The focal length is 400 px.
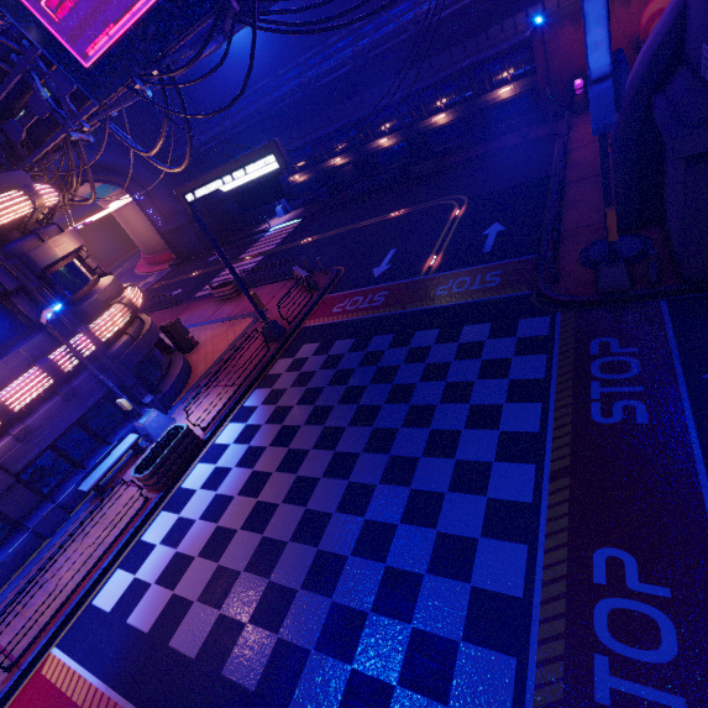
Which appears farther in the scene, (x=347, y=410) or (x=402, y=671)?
(x=347, y=410)

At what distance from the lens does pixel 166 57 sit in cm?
1417

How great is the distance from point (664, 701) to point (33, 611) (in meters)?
14.9

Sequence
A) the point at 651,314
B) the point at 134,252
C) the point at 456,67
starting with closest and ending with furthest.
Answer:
the point at 651,314 < the point at 456,67 < the point at 134,252

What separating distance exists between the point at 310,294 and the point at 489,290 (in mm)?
10116

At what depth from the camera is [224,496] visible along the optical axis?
12088mm

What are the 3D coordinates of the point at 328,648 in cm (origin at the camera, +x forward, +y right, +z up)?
(743, -47, -557)

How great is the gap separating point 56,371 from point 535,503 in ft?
50.1

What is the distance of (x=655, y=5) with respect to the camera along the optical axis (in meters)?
22.7

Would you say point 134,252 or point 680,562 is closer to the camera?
point 680,562

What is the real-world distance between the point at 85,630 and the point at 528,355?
13851 mm

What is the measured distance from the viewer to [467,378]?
11.4 m

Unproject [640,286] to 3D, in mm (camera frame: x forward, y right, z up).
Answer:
(11002, 8217, 1943)

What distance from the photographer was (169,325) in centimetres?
2146

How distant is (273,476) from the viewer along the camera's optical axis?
11.8 meters

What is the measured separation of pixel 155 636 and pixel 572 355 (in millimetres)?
12420

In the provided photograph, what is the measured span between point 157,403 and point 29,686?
9.57 meters

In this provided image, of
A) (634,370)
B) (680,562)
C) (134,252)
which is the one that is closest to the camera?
(680,562)

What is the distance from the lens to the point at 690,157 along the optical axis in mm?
8610

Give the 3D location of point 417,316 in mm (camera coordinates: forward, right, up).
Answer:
(15330, 2490, 1441)

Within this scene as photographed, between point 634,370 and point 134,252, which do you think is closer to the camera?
point 634,370

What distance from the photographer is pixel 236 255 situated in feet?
125

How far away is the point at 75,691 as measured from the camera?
9113 millimetres
